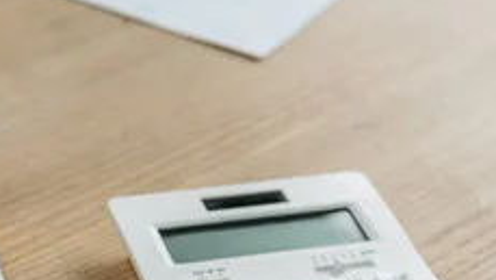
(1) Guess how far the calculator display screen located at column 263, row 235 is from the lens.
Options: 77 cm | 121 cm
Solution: 77 cm
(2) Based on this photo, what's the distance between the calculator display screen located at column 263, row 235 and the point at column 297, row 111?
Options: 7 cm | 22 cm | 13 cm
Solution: 13 cm
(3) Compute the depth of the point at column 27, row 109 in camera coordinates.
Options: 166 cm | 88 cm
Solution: 88 cm
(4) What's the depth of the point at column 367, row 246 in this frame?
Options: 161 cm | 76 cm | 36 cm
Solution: 76 cm
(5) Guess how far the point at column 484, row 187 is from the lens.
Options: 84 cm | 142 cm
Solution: 84 cm
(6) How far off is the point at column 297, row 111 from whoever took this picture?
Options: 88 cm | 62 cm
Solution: 88 cm
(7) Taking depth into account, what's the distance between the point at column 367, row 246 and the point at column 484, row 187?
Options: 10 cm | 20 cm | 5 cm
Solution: 10 cm
